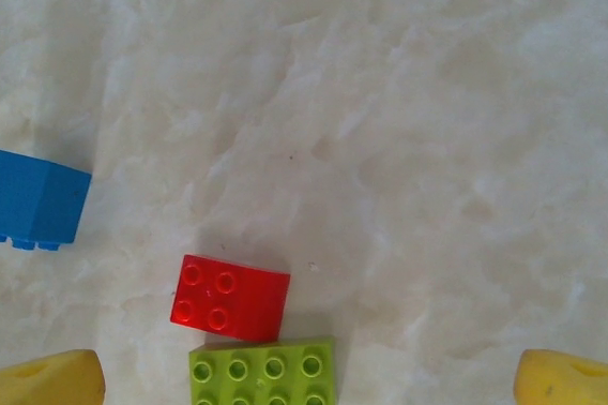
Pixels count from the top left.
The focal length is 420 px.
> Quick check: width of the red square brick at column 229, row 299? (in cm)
approx. 3.1 centimetres
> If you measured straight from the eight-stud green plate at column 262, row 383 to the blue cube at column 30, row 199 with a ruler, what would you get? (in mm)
approx. 135 millimetres
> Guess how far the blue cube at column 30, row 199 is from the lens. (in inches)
approx. 7.6 inches
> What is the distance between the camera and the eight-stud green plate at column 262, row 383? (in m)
approx. 0.180 metres
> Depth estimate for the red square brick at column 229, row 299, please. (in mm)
approx. 185 millimetres
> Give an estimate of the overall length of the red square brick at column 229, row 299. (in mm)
approx. 50 millimetres
